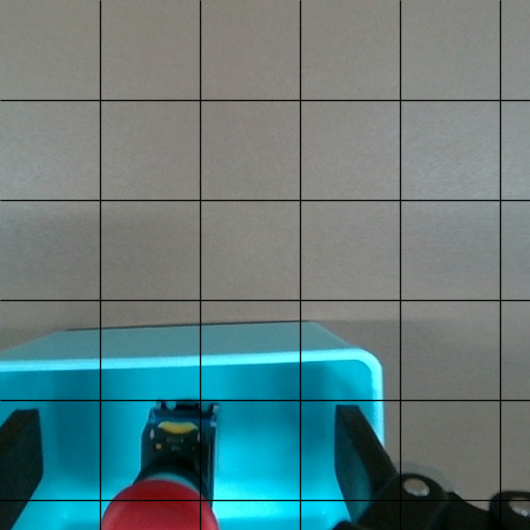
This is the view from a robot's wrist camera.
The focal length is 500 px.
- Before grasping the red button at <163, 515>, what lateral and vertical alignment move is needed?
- That's 8 mm left and 25 mm down.
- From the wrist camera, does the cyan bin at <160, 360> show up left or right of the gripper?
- Left, that's it.
